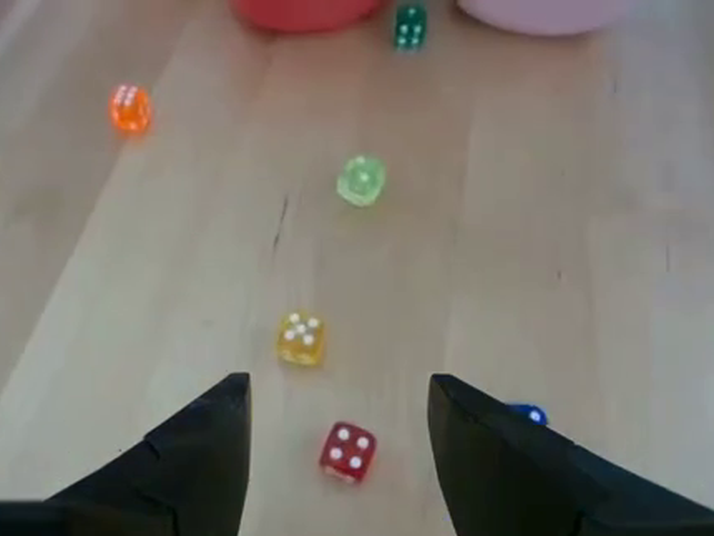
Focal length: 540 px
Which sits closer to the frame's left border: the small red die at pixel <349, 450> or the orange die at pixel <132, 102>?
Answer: the orange die
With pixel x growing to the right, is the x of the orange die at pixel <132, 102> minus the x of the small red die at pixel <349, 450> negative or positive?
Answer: negative
